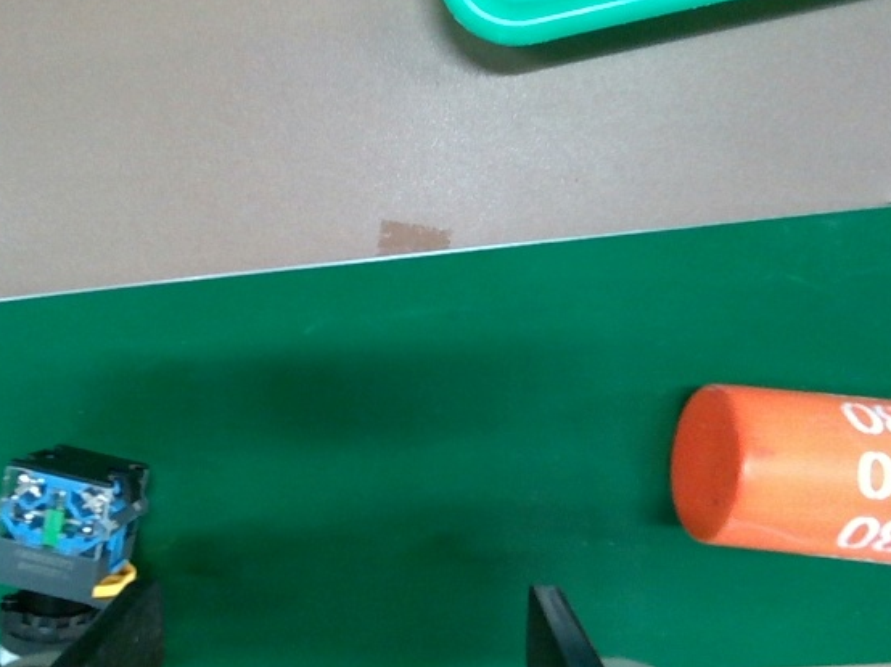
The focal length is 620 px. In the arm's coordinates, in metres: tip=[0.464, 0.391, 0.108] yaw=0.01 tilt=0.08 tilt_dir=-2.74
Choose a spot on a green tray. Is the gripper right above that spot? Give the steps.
Green tray: pixel (500, 13)
Going straight down, the gripper lands at: (368, 530)
Offset right in the picture ~ 0.048 m
Offset up in the picture ~ 0.178 m
Picture right, in the arm's axes = (cos(yaw), sin(yaw)) = (cos(0.01), sin(0.01)) = (1.000, 0.010)
Picture up, in the arm's axes = (-sin(yaw), cos(yaw)) = (-0.010, 1.000)
Move = offset right * picture right + offset up * picture up = 0.048 * (1.000, 0.010) + 0.178 * (-0.010, 1.000) = (0.046, 0.178) m
Goal = tip + move = (0.464, 0.391) + (0.046, 0.178) = (0.510, 0.569) m
Distance to move = sqrt(0.046**2 + 0.178**2) = 0.184 m
Lined up (within 0.02 m)? 0.184 >= 0.02, so no
